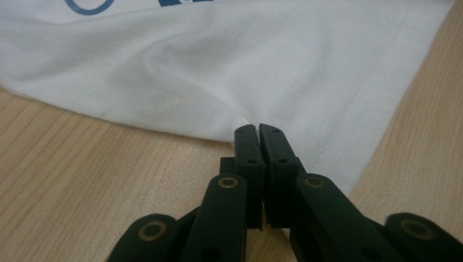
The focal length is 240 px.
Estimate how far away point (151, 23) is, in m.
0.118
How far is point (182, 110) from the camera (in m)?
0.100
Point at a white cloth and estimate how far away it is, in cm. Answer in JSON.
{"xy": [194, 69], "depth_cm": 11.0}
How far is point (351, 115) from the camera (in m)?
0.114
